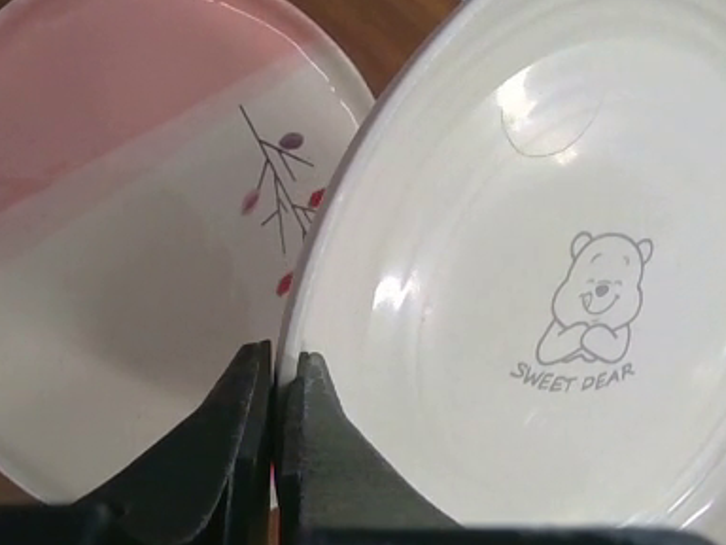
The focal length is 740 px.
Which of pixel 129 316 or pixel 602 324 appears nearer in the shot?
pixel 602 324

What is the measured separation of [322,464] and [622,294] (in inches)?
5.33

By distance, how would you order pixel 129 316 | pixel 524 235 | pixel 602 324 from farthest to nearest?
pixel 129 316
pixel 602 324
pixel 524 235

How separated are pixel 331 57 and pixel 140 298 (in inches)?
5.22

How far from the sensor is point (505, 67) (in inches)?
6.12

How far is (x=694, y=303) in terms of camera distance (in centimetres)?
21.4

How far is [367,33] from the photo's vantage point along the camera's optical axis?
0.345 meters

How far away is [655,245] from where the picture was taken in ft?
0.656

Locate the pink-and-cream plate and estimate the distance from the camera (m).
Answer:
(87, 220), 0.239 m

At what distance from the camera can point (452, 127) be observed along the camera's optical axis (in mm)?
155

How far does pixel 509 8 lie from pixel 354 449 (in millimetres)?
90

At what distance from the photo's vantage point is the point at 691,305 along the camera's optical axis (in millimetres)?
214

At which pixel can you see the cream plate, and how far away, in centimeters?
[634, 220], 19.3 centimeters

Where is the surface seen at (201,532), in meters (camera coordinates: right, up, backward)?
(-0.013, -0.021, -0.061)

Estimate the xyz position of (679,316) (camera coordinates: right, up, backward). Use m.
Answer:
(0.089, -0.012, -0.213)

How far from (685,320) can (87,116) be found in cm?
19.8

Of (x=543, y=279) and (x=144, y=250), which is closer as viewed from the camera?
(x=543, y=279)

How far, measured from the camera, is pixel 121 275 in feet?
0.811

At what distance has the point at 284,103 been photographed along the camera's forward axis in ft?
0.971
